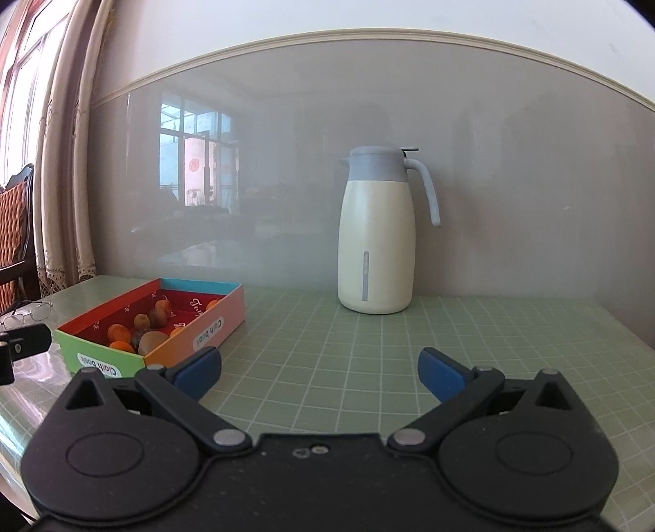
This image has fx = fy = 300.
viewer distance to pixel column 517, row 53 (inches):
16.5
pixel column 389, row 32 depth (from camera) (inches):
18.6
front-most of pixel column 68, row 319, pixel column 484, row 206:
pixel column 68, row 319
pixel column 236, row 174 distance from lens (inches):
24.6
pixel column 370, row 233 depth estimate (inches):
18.4
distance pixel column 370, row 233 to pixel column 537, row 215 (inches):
14.9
